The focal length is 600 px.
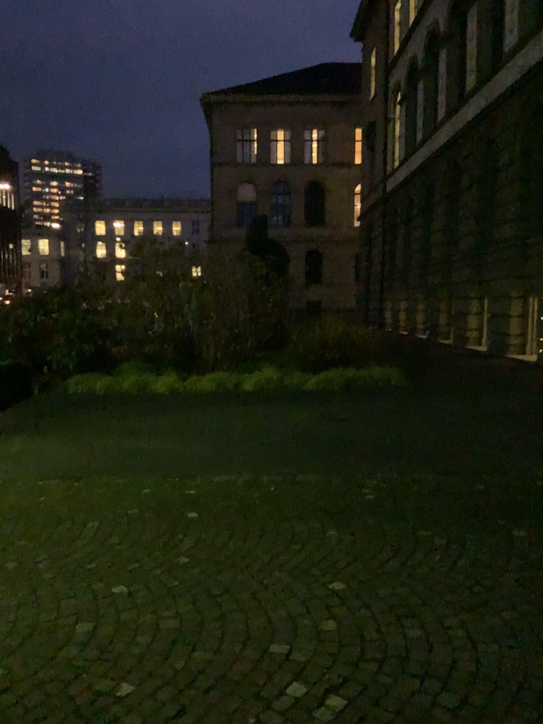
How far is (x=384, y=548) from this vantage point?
3895 mm

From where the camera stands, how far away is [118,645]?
286 centimetres

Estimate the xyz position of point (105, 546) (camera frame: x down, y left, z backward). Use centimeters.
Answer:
(128, 110, -402)

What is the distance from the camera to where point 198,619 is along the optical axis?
121 inches

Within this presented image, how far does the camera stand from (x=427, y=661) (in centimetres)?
269

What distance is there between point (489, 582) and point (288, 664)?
1.39 metres

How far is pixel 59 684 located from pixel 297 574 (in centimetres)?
145

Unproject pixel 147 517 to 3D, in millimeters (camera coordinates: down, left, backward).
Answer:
(1219, 920, -4500)

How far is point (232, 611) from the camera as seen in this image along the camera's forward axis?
124 inches

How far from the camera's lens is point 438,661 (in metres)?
2.69

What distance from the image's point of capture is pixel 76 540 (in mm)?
4113

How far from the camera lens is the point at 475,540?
158 inches

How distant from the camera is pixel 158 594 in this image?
3350mm

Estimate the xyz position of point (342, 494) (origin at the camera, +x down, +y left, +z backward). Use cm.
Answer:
(114, -58, -487)
